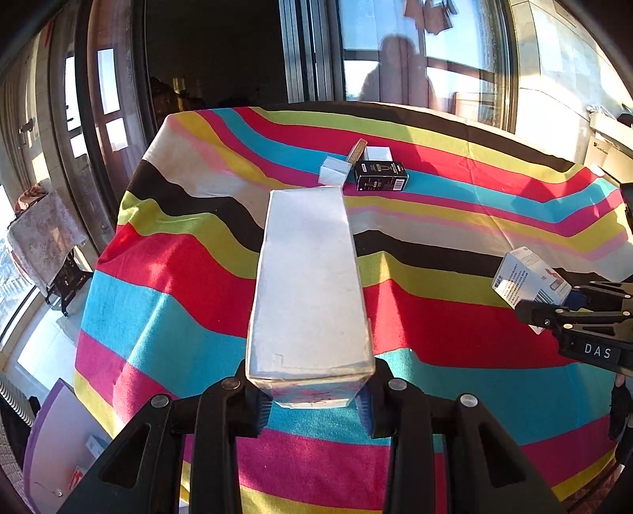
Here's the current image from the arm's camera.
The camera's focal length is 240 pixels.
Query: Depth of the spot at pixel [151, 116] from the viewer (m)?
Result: 0.644 m.
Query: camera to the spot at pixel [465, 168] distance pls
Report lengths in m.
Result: 0.397 m.
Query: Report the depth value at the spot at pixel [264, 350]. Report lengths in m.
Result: 0.075 m.
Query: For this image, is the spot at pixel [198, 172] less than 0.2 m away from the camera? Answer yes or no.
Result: No.
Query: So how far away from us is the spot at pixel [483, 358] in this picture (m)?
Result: 0.145 m.
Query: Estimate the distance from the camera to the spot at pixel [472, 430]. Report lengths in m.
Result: 0.048 m.
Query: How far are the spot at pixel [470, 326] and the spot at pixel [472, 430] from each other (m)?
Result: 0.149 m.
